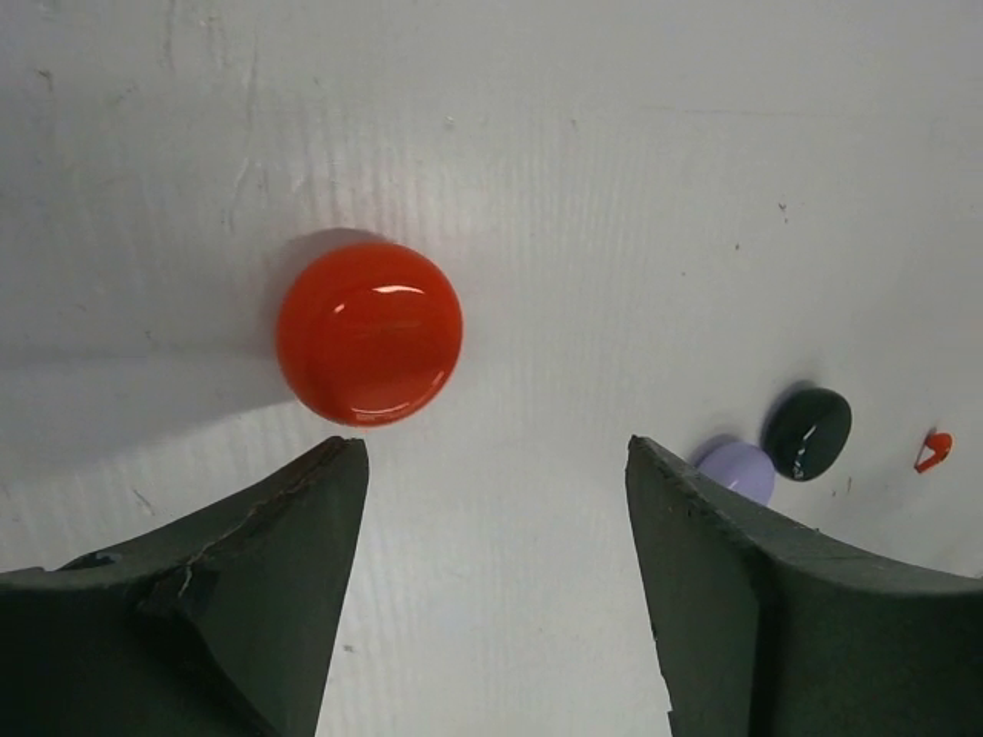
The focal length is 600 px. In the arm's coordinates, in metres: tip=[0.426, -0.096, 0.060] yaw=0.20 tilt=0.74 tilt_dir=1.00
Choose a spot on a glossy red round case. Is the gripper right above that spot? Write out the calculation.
Glossy red round case: pixel (369, 332)
Where the gripper would land: (417, 390)
Gap right in the image ≈ -0.021 m
Gap up in the image ≈ 0.028 m
Image right, in the arm's axes = (cos(yaw), sin(yaw)) = (cos(0.20), sin(0.20)) = (0.980, 0.199)
Image up, in the arm's axes = (-sin(yaw), cos(yaw)) = (-0.199, 0.980)
Move = gap right × image right + gap up × image up = -0.021 × (0.980, 0.199) + 0.028 × (-0.199, 0.980) = (-0.026, 0.023) m
New position = tip + move = (0.426, -0.096) + (-0.026, 0.023) = (0.400, -0.073) m
Distance to move = √((-0.026)² + 0.023²) = 0.035 m
Lined up (within 0.02 m)? 0.035 ≥ 0.02, so no
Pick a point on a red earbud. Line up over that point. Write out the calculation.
Red earbud: pixel (933, 449)
Where the gripper would land: (417, 390)
Gap right in the image ≈ 0.385 m
Gap up in the image ≈ -0.127 m
Image right, in the arm's axes = (cos(yaw), sin(yaw)) = (cos(0.20), sin(0.20)) = (0.980, 0.199)
Image up, in the arm's axes = (-sin(yaw), cos(yaw)) = (-0.199, 0.980)
Move = gap right × image right + gap up × image up = 0.385 × (0.980, 0.199) + (-0.127) × (-0.199, 0.980) = (0.403, -0.048) m
New position = tip + move = (0.426, -0.096) + (0.403, -0.048) = (0.829, -0.144) m
Distance to move = √(0.403² + (-0.048)²) = 0.406 m
Lined up to begin with (within 0.02 m)? 0.406 ≥ 0.02, so no
